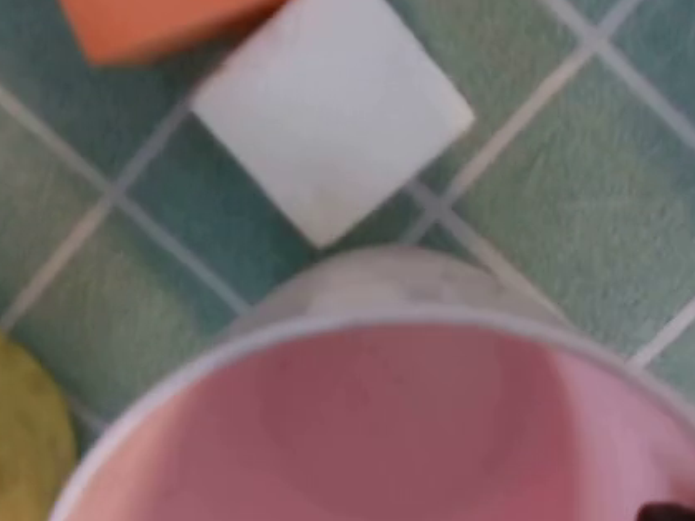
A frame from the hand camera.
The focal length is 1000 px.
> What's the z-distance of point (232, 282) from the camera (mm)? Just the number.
208
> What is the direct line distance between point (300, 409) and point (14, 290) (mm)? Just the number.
67
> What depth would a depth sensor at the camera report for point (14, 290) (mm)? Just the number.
210
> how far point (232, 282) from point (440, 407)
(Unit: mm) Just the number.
50
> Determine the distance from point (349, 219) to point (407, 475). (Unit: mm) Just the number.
54
